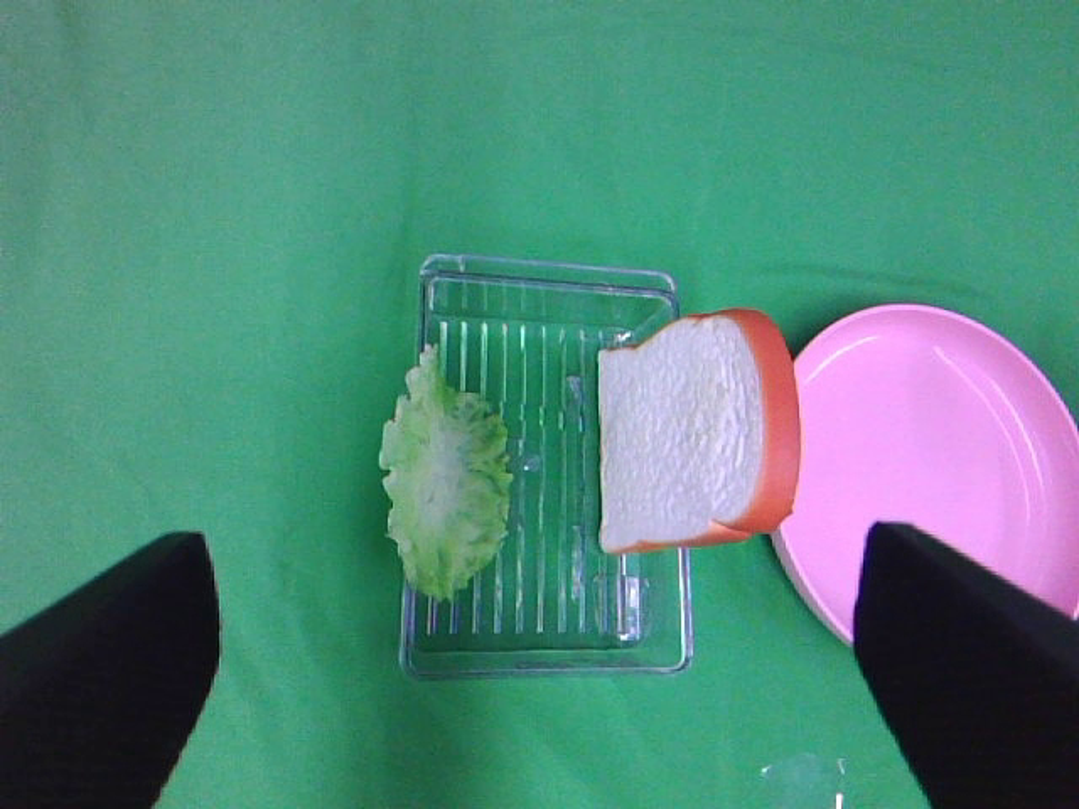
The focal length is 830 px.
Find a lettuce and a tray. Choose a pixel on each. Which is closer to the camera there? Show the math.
Lettuce: at (444, 459), depth ≈ 40.8 cm
Tray: at (518, 329), depth ≈ 45.7 cm
Compare the depths: 40.8 < 45.7
Answer: lettuce
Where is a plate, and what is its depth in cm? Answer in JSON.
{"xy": [934, 428], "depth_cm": 50.0}
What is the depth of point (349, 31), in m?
0.480
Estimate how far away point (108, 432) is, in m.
0.396
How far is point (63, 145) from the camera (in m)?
0.425
